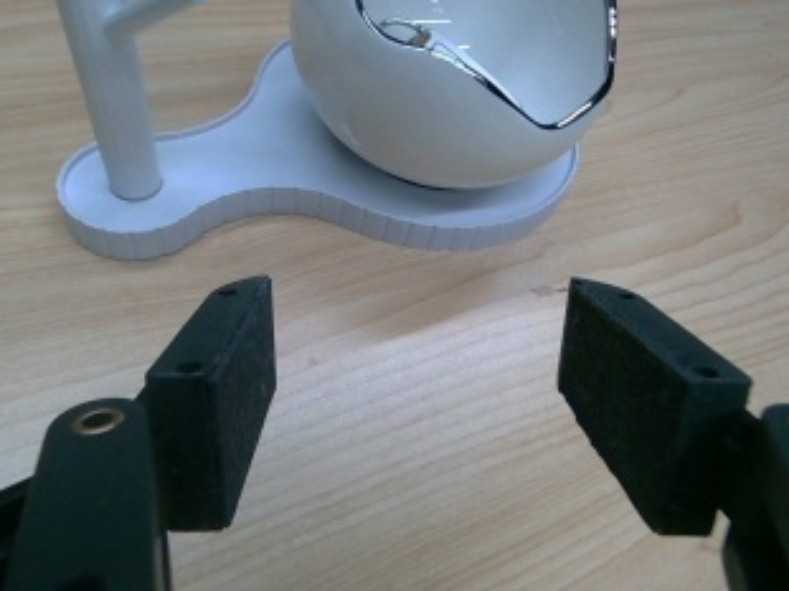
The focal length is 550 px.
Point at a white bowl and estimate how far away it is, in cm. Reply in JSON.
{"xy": [457, 69], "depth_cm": 17.1}
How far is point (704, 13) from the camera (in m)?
0.443
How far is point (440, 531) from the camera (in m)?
0.176
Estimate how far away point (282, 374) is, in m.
0.199
